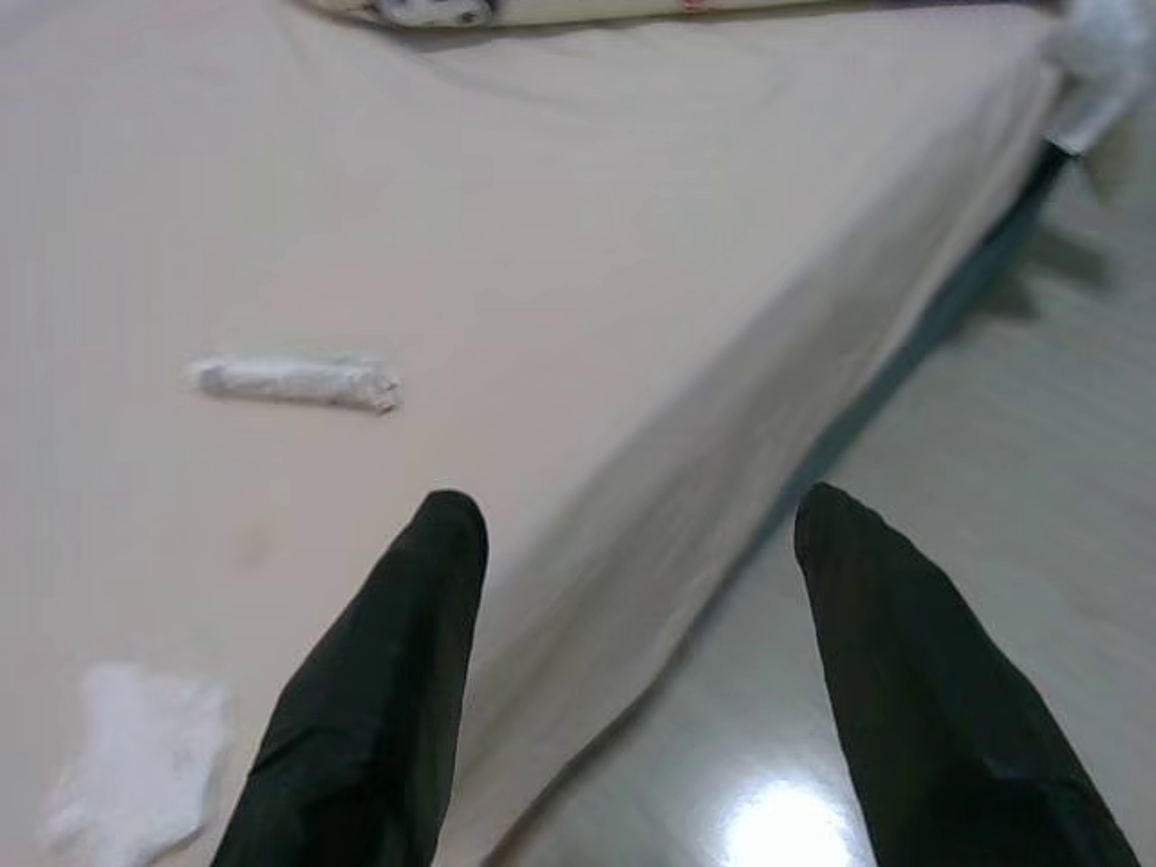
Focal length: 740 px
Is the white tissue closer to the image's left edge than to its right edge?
Yes
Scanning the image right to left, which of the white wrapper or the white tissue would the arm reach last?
The white tissue
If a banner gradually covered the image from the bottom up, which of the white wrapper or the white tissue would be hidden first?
The white tissue
